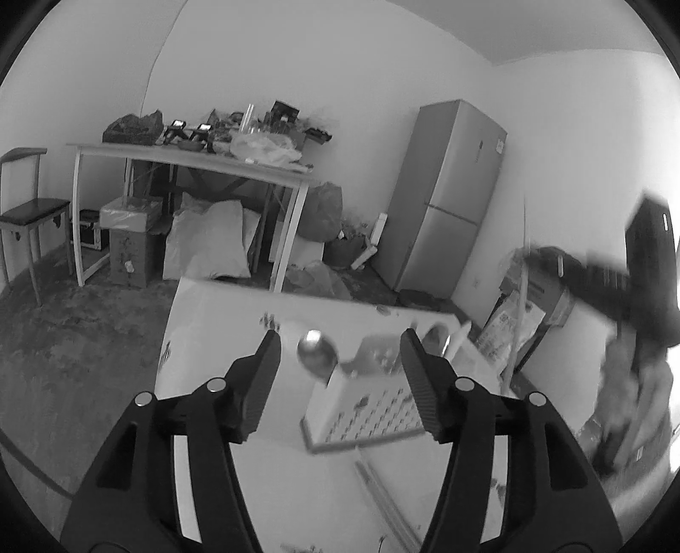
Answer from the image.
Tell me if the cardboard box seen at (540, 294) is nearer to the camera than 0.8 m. No.
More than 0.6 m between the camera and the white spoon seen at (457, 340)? No.
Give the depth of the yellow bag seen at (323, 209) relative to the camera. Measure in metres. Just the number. 1.743
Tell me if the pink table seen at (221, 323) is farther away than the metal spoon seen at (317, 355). Yes.
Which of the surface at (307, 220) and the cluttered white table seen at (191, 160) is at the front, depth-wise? cluttered white table seen at (191, 160)
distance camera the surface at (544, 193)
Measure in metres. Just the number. 1.412
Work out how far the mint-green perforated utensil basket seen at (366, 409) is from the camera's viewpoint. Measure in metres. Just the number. 0.233
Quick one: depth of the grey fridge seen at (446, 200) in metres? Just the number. 1.776
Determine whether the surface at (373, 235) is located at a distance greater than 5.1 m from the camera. No.
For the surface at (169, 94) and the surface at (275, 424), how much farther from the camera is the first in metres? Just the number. 1.196
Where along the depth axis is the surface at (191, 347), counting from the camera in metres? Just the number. 0.333
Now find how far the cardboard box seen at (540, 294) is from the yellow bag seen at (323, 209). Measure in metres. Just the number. 1.476
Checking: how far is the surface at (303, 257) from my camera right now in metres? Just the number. 1.803
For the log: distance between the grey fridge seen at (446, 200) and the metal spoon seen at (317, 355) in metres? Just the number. 1.849
